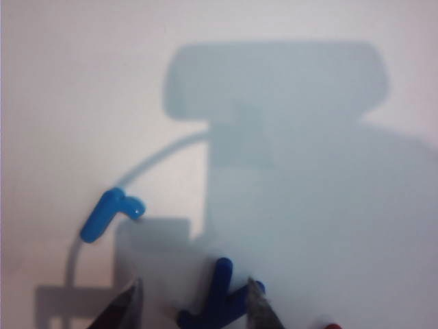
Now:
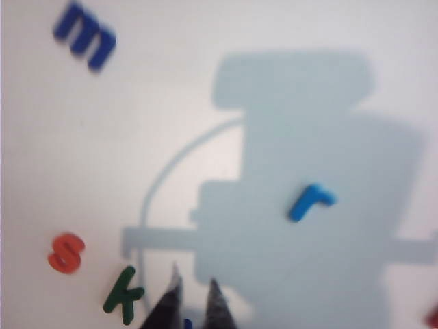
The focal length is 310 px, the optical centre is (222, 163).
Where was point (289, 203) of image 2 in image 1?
[82, 222]
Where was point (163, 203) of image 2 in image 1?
out of view
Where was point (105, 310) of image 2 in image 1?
out of view
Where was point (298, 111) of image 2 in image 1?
[83, 94]
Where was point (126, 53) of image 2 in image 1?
out of view
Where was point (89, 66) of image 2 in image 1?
out of view
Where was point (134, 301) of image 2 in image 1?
out of view
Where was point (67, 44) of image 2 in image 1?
out of view
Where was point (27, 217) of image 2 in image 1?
out of view
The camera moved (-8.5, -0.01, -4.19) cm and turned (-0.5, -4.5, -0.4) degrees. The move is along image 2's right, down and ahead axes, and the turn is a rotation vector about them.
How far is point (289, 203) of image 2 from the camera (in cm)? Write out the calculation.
Match in image 1: (82, 222)
Lens distortion: small
Without the rotation = (82, 222) rotated by (0.5, 4.5, 0.4) degrees = (110, 217)
Disparity in x = 110 - 289 = -179 px
Pixels from centre = 110 - 222 = -112 px
Depth = (focal length * move right - pixels from centre * move ahead) / disparity = (310 * (-8.5) - (-112) * (-4.19)) / (-179) = (-2635 - 469.28) / (-179) = -3104.28 / (-179) = 17.3 cm
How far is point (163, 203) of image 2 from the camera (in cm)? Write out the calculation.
Match in image 1: out of view, so can't triangulate
Depth by eye ~ 18.4 cm
